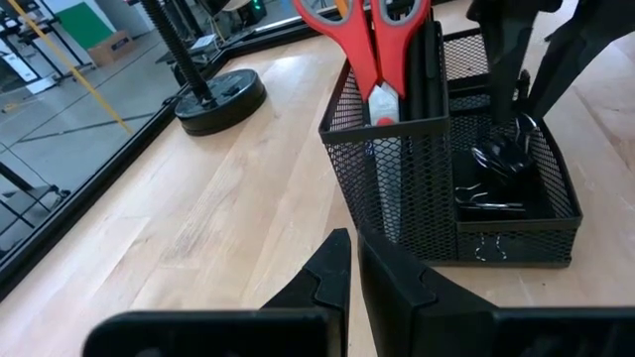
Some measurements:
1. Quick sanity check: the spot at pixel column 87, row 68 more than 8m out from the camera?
no
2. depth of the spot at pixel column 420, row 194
It's about 0.157m away.
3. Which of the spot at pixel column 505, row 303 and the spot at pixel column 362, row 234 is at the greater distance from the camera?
I think the spot at pixel column 505, row 303.
